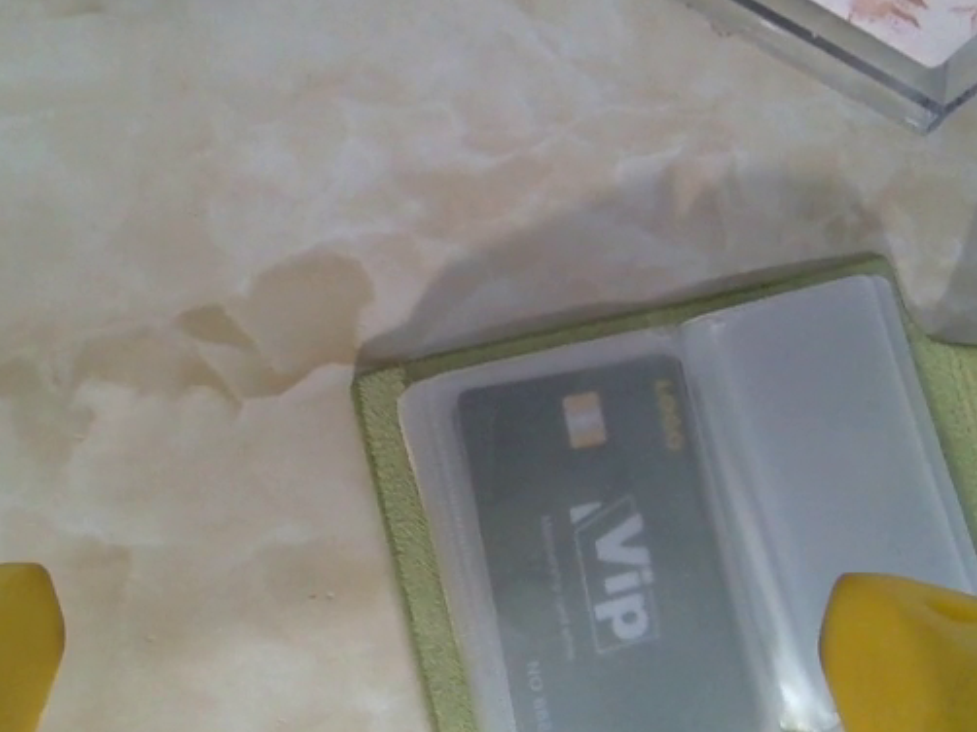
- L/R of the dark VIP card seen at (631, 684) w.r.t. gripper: right
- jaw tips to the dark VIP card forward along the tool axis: 4.0 centimeters
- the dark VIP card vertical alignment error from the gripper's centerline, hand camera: 6.2 centimeters down
